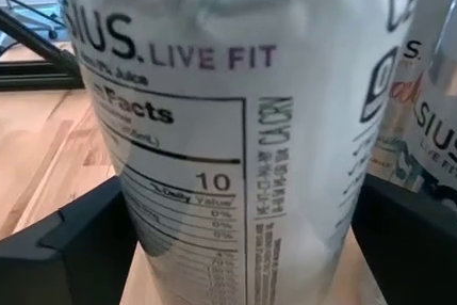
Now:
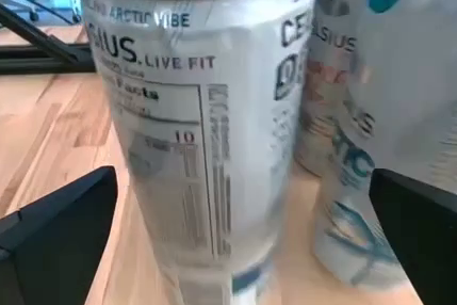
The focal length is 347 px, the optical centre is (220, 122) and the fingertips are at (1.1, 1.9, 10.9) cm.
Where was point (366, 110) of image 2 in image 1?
out of view
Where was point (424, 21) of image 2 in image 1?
out of view
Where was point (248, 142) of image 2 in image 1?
[315, 189]
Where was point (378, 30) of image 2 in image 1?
out of view
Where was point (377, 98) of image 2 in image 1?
out of view
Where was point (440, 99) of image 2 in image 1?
out of view
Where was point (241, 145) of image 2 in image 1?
[303, 194]
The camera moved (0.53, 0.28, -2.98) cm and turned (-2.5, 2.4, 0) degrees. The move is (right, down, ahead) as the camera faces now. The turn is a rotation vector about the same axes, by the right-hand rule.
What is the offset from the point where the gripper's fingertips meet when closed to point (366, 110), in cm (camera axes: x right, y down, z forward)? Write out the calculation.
In image 1: out of view, so can't triangulate
Depth ≈ 11.5 cm
Right of the camera = (x − centre x) × depth / focal length = (366 − 220) × 11.5 / 347 = 4.8 cm
Down from the camera = (y − centre y) × depth / focal length = (110 − 122) × 11.5 / 347 = -0.4 cm
From the fingertips = (right, down, depth) − fingertips = (4.8, -0.4, 11.5) − (1.1, 1.9, 10.9) = (3.7, -2.3, 0.6) cm
Between the fingers? no
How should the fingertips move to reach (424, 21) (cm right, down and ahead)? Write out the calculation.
In image 1: out of view, so can't triangulate
Depth ≈ 8.9 cm
Right of the camera = (x − centre x) × depth / focal length = (424 − 220) × 8.9 / 347 = 5.2 cm
Down from the camera = (y − centre y) × depth / focal length = (21 − 122) × 8.9 / 347 = -2.6 cm
From the fingertips = (right, down, depth) − fingertips = (5.2, -2.6, 8.9) − (1.1, 1.9, 10.9) = (4.1, -4.5, -2.0) cm
Between the fingers? no
